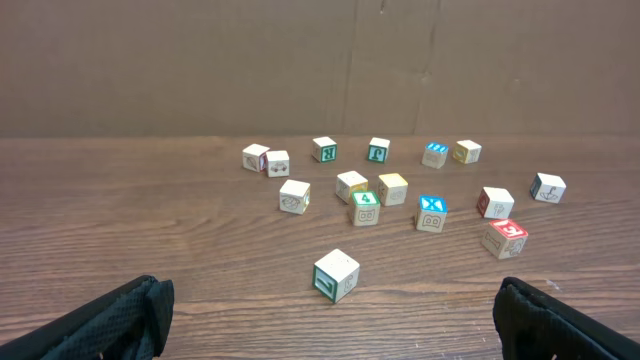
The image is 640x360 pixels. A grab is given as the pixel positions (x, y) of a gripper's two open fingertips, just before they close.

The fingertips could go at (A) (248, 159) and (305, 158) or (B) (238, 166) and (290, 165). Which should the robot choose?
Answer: B

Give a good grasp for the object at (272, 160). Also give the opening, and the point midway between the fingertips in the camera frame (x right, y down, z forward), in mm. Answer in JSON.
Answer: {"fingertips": [[240, 162], [293, 172]], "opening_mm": 86, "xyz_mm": [-82, -20, 488]}

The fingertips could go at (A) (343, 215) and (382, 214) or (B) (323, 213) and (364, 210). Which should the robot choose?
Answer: A

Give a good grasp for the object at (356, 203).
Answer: [[342, 215], [383, 213]]

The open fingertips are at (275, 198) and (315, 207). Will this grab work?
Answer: Yes

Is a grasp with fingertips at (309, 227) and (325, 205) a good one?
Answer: No

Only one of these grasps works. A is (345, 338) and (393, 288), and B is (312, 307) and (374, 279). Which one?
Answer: B

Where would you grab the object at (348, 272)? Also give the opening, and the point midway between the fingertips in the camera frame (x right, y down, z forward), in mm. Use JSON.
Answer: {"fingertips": [[312, 260], [363, 305]], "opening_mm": 69, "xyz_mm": [14, 94, 305]}

